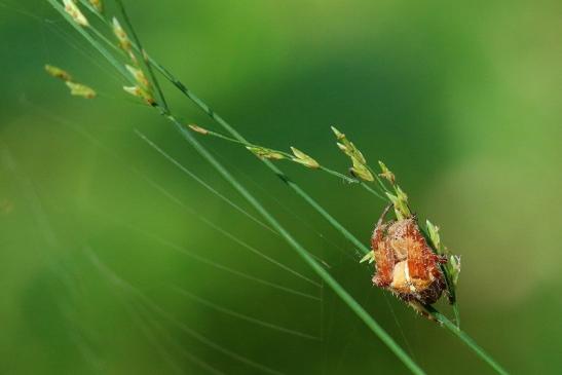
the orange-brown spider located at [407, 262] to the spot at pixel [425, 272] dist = 3 millimeters
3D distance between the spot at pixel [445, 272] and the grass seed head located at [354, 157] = 18 millimeters
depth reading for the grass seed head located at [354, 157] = 137 millimeters
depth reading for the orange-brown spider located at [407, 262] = 147 millimeters
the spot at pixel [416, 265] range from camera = 146 millimeters
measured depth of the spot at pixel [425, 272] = 145 millimeters
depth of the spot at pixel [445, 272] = 144 millimeters
